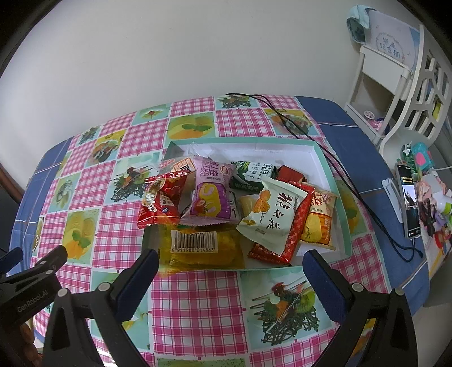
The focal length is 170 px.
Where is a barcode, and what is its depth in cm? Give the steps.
Pixel: (197, 248)
Opposite edges: (171, 241), (217, 241)
Apparent size = 217 - 171 = 46 px
Physical size ≈ 4.9 cm
Distance from the camera = focal length · physical size / apparent size = 170 · 4.9 / 46 = 18.1 cm
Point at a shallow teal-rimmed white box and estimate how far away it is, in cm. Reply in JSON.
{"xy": [321, 158], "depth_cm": 28.8}
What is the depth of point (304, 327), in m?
0.164
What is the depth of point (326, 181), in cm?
27.1
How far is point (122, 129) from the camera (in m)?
0.397
